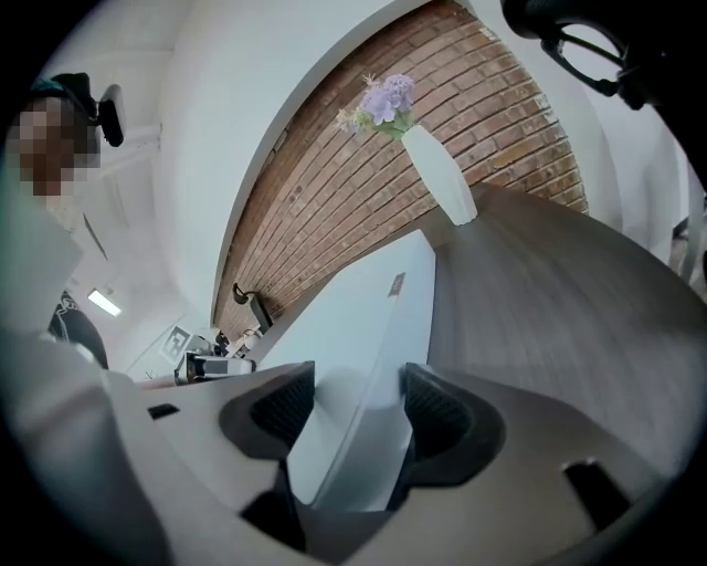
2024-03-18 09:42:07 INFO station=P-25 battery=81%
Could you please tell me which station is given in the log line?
Station P-25.
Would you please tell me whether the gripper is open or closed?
Partly open, with a box between its jaws.
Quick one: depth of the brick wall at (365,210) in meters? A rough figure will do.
0.69 meters
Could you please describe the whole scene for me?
A gripper with dark jaws is positioned around a white box at a dark tabletop, with a white vase of purple flowers standing nearby. Behind the table is a brick wall framed by a white arch. A person whose face is blurred is partly visible at the left edge.
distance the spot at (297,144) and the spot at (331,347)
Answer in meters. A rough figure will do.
0.86 meters
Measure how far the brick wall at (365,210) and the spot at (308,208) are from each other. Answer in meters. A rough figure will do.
0.30 meters
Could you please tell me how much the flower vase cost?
I'm sorry, but I can't tell its price from a photo.
